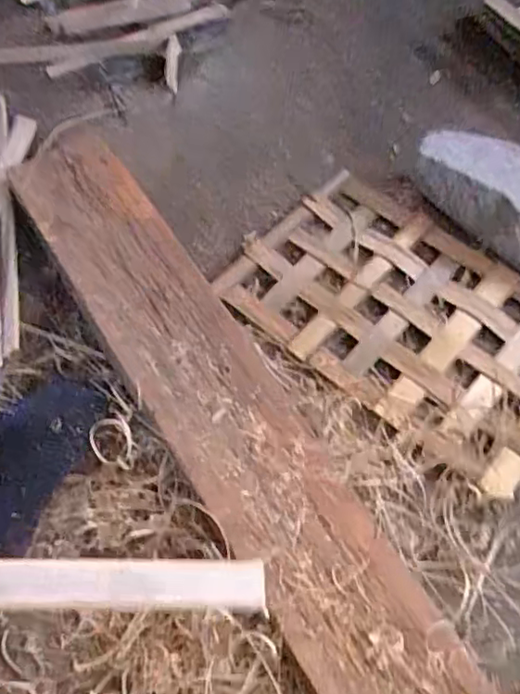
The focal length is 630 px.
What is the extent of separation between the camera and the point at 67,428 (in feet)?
1.85

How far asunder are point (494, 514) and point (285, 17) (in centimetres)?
70.3

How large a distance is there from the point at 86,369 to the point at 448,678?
1.352 ft

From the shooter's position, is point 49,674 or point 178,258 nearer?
point 49,674

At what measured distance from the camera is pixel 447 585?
1.693ft

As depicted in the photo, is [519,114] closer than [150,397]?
No

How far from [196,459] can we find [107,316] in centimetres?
16.8

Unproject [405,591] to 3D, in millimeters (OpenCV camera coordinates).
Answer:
(112, 189, 473)

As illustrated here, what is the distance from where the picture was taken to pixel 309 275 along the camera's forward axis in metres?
0.67

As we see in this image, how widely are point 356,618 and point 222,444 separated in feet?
0.58

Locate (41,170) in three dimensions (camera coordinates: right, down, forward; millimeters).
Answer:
(-228, -185, 683)

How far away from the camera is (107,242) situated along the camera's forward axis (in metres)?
0.64

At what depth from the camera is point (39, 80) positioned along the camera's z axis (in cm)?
83.1

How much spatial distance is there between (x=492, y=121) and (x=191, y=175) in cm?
37.3

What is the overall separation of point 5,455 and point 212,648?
9.64 inches

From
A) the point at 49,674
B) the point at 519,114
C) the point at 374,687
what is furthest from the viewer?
the point at 519,114

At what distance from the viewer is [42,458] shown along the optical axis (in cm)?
56.3

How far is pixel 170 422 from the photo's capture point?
548mm

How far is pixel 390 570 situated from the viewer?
48.4cm

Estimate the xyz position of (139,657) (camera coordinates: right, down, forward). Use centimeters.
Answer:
(-9.4, 24.3, 48.9)

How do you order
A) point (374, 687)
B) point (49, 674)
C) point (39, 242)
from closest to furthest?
point (374, 687), point (49, 674), point (39, 242)

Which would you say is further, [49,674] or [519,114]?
[519,114]

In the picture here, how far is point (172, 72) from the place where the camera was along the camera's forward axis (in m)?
0.81
